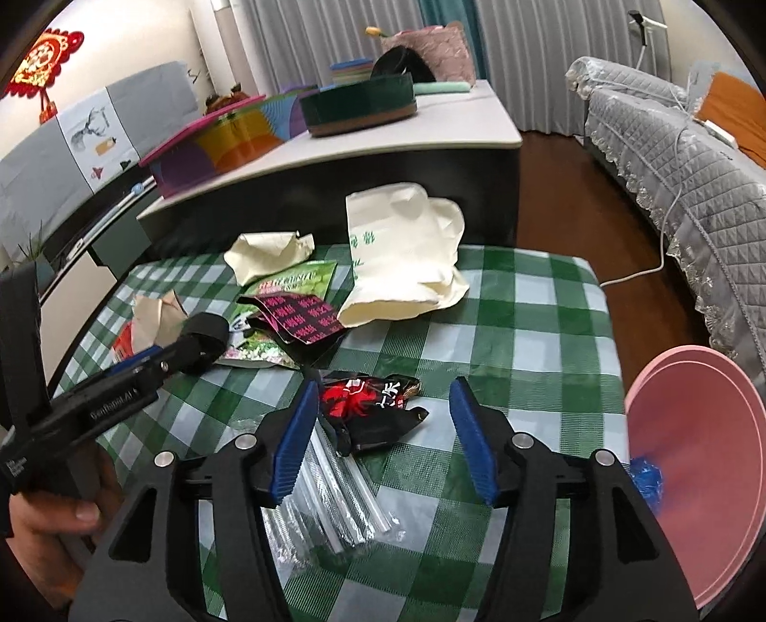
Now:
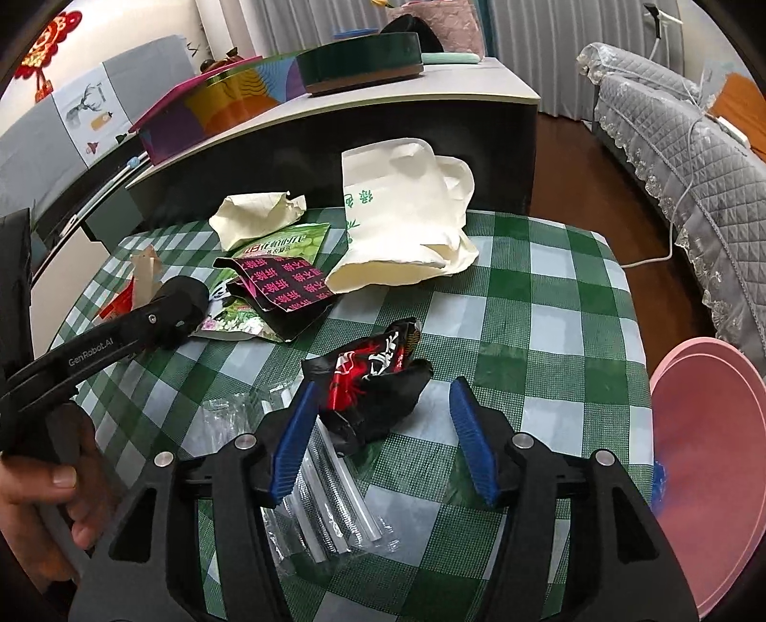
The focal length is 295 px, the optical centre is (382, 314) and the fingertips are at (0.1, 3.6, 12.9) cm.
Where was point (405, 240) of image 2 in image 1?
[404, 278]
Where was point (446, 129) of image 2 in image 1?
[438, 173]
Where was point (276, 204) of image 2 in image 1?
[288, 244]
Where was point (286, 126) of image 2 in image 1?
[294, 169]
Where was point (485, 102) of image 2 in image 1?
[473, 149]
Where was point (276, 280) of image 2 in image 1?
[294, 315]
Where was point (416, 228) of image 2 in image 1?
[413, 266]
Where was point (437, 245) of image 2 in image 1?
[432, 283]
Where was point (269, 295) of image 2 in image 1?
[290, 330]
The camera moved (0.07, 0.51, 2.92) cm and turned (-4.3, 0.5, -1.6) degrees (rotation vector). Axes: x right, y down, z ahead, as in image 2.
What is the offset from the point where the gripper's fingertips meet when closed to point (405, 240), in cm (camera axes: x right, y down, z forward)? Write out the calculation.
Match in image 1: (404, 278)
Lens distortion: too large to triangulate
Depth ≈ 17.9 cm
Right of the camera = (x - centre x) * depth / focal length = (405 - 382) * 17.9 / 295 = 1.4 cm
Down from the camera = (y - centre y) * depth / focal length = (240 - 314) * 17.9 / 295 = -4.5 cm
From the fingertips = (right, down, depth) - fingertips = (1.4, -4.5, 17.9) - (0.1, 3.6, 12.9) = (1.3, -8.1, 5.0) cm
Would closing now pinch that exact spot? no
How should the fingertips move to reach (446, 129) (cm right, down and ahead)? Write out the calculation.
Match in image 1: (438, 173)
Lens distortion: too large to triangulate
Depth ≈ 17.5 cm
Right of the camera ≈ 4.5 cm
Down from the camera ≈ -13.1 cm
From the fingertips = (right, down, depth) - fingertips = (4.5, -13.1, 17.5) - (0.1, 3.6, 12.9) = (4.4, -16.7, 4.6) cm
Would closing now pinch that exact spot? no
